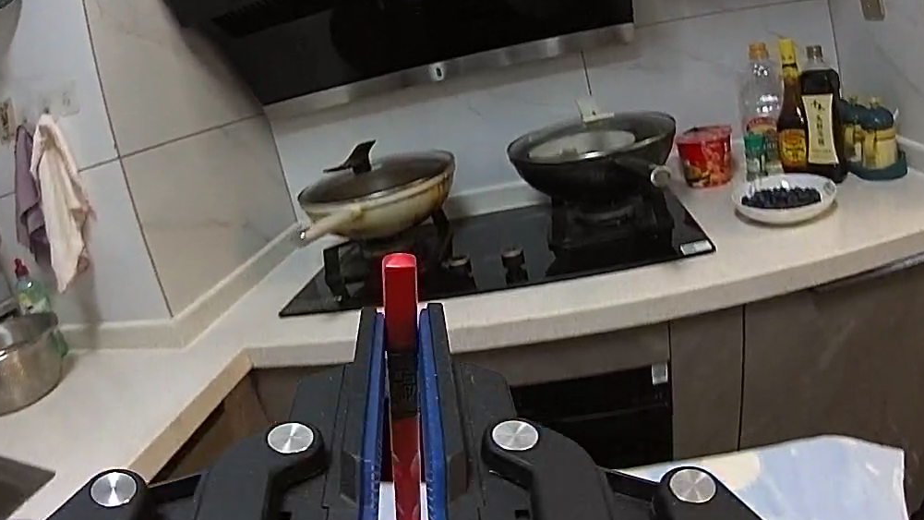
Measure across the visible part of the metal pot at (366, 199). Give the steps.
Actual size ≈ 30.2 cm
Edge pixels: (301, 191), (449, 189)
Apparent size = √((449 - 301)² + (191 - 189)²) = 148 px
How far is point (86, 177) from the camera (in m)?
0.927
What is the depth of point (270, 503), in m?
0.065
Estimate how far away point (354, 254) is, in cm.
116.5
